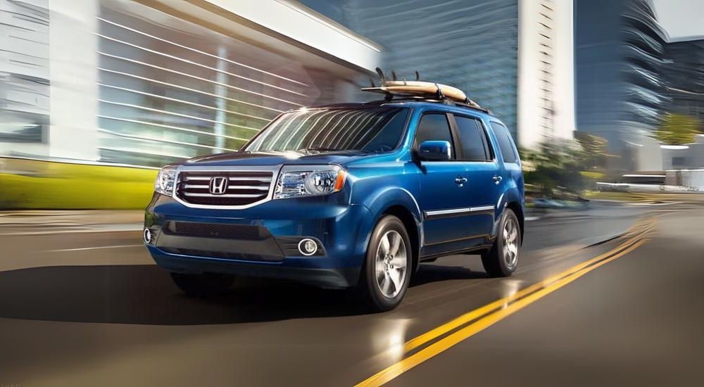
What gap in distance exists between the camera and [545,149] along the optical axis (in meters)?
43.4

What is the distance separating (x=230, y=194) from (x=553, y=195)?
4028cm

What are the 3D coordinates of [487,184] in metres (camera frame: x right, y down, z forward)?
(1.45, -0.10, 8.25)

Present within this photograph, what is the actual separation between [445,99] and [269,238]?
10.7ft

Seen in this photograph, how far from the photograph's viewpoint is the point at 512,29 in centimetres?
7188

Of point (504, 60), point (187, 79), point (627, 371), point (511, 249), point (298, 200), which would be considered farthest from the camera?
point (504, 60)

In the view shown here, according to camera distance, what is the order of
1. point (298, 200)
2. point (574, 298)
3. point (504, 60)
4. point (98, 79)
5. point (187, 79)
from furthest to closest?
point (504, 60) → point (187, 79) → point (98, 79) → point (574, 298) → point (298, 200)

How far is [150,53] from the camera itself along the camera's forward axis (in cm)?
3052

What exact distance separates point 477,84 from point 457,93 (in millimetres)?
61778

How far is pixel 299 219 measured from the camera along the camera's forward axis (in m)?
5.77

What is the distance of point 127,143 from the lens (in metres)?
28.6

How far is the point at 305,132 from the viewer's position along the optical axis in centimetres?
750

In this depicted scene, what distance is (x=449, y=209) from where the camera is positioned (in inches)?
289

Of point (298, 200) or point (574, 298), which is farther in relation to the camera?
point (574, 298)

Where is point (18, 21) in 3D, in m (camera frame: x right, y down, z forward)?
(-10.01, -5.17, 23.19)

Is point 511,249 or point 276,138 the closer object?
point 276,138

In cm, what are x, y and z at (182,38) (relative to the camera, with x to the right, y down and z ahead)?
(-705, -646, 3212)

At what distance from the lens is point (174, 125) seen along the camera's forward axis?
3180 centimetres

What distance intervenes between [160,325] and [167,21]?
26.9 meters

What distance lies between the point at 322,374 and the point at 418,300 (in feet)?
9.22

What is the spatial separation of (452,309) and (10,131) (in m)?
20.1

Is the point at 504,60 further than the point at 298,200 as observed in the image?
Yes

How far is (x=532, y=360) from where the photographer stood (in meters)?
4.93
